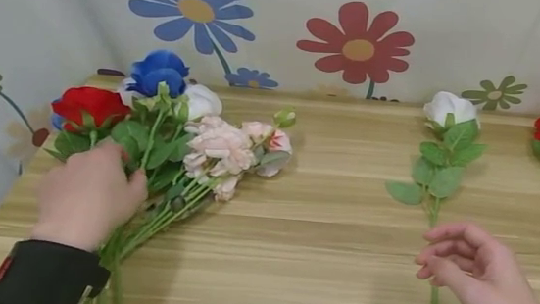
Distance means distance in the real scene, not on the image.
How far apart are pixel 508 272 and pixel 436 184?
0.790 ft

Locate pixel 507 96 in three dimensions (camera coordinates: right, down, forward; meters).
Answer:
(0.339, -0.091, 0.643)

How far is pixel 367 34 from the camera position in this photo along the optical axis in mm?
600

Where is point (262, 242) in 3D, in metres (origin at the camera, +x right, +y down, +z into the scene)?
(-0.008, 0.118, 0.575)

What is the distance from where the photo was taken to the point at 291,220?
0.589 m

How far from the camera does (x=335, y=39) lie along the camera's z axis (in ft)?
2.018

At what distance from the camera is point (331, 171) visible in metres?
0.639

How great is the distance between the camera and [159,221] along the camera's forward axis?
22.91 inches

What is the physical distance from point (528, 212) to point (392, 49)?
29.3 centimetres

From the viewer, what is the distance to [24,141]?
0.741 metres

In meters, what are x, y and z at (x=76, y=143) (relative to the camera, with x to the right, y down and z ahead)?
(-0.227, -0.011, 0.653)

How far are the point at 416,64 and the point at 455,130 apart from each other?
0.371ft

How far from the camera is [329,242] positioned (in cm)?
56.2

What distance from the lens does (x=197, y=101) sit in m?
0.669

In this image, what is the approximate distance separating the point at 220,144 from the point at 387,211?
21.9 cm

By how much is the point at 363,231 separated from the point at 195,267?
7.64 inches

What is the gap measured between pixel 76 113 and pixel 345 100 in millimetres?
351

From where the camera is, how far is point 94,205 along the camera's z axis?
1.498 ft
